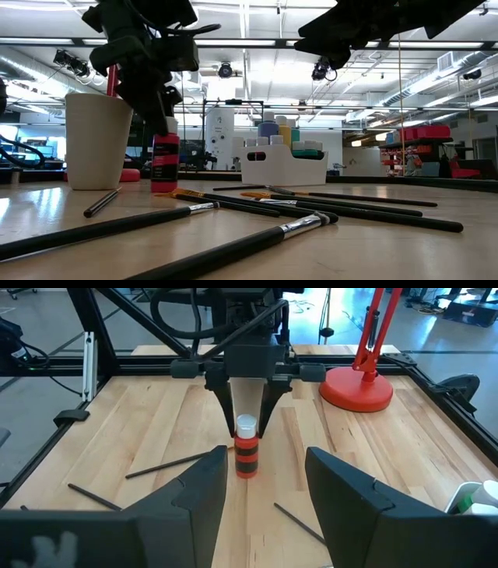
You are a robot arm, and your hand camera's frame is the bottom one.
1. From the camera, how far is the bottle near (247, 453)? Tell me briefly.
It's about 33.8 centimeters away.
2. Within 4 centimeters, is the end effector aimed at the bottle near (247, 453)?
No
